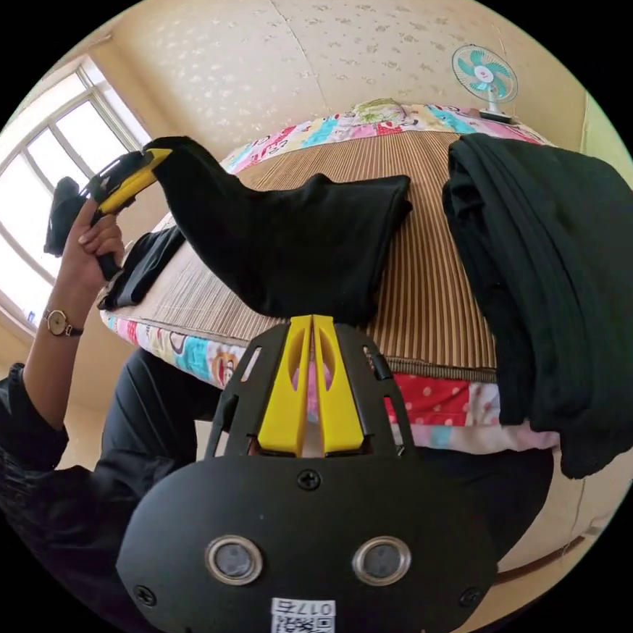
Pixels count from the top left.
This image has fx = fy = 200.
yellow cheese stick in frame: N.
point-to-point distance the spot at pixel x=278, y=308–the brown striped mat at x=431, y=279 (centimeters): 23.1
